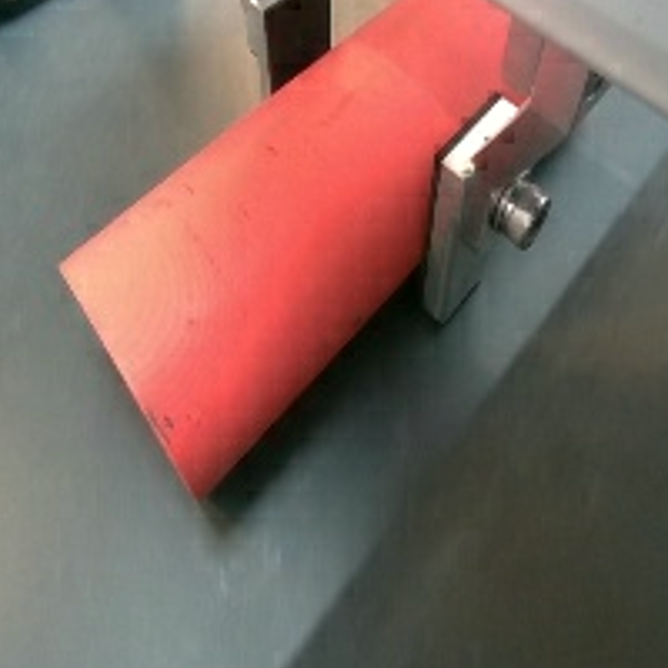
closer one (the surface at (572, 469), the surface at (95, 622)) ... the surface at (572, 469)
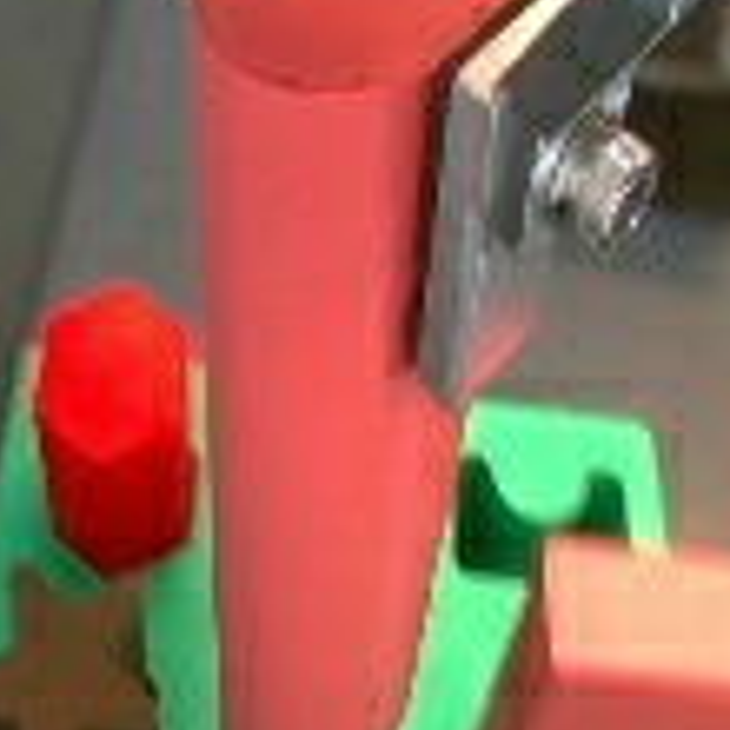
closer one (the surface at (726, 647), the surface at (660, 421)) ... the surface at (726, 647)
